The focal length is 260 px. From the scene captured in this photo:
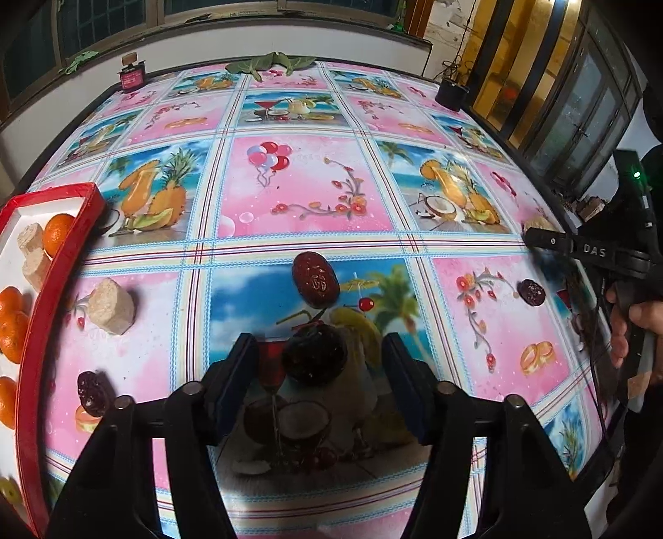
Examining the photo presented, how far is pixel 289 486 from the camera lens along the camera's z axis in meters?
0.088

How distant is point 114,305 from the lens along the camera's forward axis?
0.327ft

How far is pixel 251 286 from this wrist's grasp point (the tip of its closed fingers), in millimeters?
47

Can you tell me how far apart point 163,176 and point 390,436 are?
252 millimetres

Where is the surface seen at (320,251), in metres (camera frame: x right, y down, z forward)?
(0.001, -0.013, 0.160)

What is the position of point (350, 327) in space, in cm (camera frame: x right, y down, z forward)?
(1.7, 3.0, 13.7)

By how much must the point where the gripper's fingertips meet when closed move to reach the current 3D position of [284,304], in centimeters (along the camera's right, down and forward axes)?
(-1.9, -1.7, 0.8)

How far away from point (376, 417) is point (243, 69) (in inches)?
21.38

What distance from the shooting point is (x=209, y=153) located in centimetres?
20.3

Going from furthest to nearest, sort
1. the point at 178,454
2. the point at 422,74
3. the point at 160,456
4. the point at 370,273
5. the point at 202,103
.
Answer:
the point at 422,74
the point at 202,103
the point at 370,273
the point at 160,456
the point at 178,454

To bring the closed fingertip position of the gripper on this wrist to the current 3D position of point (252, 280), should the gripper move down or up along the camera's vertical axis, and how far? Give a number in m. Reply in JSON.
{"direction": "up", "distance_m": 0.030}

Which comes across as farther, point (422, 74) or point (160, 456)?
point (422, 74)

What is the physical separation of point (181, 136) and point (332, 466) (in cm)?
30.7

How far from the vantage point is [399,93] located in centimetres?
37.3

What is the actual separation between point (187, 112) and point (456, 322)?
14.52 inches

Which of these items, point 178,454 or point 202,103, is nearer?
point 178,454

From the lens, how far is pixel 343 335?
0.134 meters

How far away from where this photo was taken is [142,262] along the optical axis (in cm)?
13.9

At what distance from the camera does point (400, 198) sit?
19.9 centimetres

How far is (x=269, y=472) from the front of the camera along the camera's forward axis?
3.58 inches

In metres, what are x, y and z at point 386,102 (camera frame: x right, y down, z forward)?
(0.107, -0.268, 0.330)

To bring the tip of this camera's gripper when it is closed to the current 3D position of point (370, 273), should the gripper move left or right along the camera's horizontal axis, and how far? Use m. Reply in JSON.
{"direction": "right", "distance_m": 0.032}

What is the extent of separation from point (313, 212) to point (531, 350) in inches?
7.87

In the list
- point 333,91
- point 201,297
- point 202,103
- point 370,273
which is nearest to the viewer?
point 201,297

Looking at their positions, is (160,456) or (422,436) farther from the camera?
(160,456)

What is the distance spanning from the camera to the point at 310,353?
0.106 m

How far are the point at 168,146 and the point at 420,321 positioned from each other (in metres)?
0.276
